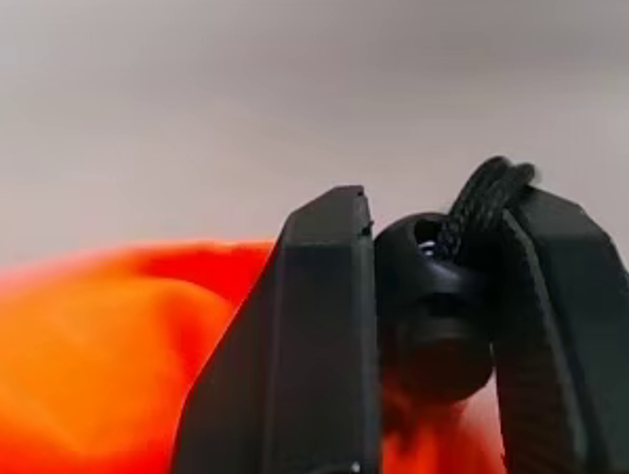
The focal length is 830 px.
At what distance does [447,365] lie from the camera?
9.0 centimetres

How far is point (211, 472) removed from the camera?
64 millimetres

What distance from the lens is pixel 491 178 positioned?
0.309 feet

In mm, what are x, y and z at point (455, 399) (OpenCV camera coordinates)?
(16, 18, 93)

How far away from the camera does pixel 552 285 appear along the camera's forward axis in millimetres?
74

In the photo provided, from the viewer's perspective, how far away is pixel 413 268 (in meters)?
0.09

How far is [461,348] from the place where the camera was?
0.289 feet

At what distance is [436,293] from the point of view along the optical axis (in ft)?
0.29

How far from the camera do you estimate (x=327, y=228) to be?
0.275 ft

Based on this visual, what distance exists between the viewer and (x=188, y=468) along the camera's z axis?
64 millimetres

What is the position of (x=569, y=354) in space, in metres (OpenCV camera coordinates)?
(0.021, 0.009, 0.067)
